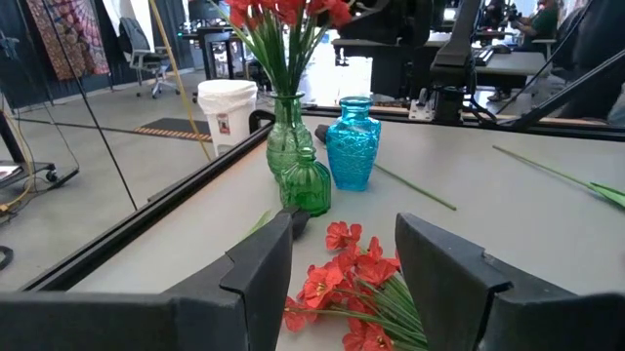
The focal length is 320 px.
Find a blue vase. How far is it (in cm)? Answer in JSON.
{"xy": [353, 136], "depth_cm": 42.1}
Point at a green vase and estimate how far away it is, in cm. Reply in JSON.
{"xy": [305, 184], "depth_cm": 39.5}
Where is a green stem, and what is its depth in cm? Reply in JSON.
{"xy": [426, 193], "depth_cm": 45.0}
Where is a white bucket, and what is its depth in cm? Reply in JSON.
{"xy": [227, 97], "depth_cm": 205.9}
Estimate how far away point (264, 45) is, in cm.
38.7
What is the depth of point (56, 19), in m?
3.765
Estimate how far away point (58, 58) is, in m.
3.839
